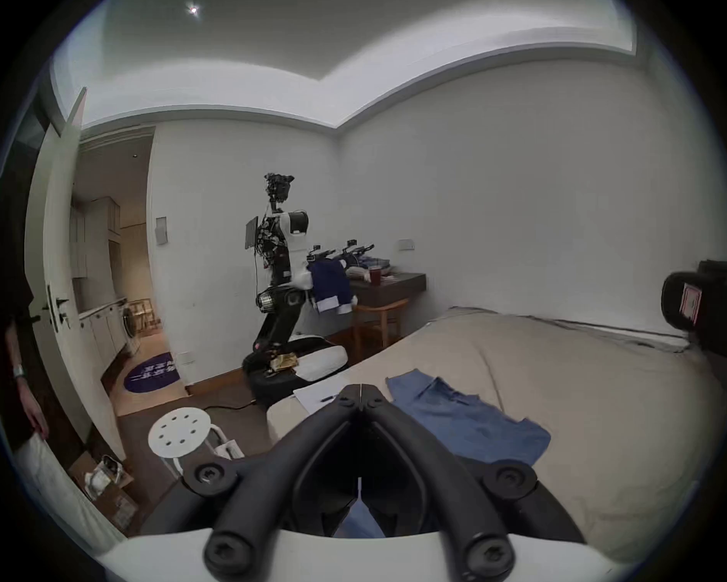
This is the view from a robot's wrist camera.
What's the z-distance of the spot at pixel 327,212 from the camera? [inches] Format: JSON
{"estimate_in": 85.3}
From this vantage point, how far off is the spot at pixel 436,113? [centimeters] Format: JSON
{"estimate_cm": 132.6}
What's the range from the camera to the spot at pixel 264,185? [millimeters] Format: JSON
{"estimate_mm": 1670}
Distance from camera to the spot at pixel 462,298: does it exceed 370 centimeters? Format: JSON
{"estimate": false}
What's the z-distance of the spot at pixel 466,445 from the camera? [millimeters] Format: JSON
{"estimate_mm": 435}
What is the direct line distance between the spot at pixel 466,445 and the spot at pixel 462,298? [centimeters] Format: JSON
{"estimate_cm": 130.3}
